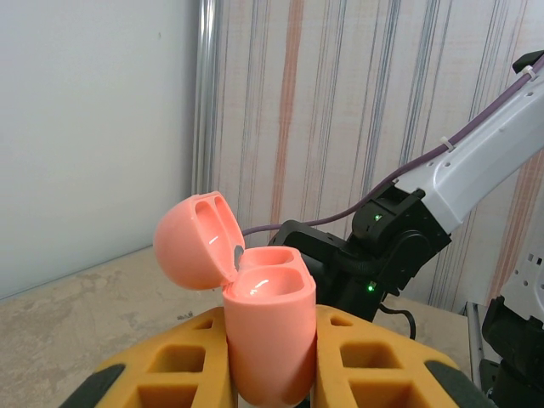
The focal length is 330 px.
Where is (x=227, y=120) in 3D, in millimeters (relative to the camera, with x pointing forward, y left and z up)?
(921, 115, 227)

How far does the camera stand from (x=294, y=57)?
0.803 meters

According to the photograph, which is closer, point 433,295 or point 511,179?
point 511,179

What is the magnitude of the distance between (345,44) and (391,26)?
100 millimetres

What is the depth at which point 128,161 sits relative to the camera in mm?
829

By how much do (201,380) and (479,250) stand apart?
764 mm

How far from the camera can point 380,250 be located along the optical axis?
307 millimetres

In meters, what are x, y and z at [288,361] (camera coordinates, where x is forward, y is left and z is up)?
(0.070, -0.004, -0.034)

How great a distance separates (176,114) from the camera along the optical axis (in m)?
0.936

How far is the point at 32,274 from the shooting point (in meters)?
0.679

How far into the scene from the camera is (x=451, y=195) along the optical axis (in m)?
0.305

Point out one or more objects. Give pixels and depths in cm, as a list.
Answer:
- salmon-pink charging case (268, 327): 6.7 cm

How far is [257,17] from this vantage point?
0.830 m

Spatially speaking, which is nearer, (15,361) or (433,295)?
(15,361)

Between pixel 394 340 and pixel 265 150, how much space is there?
83.0 cm

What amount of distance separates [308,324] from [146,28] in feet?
2.944

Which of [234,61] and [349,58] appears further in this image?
[234,61]

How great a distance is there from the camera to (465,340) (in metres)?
0.570
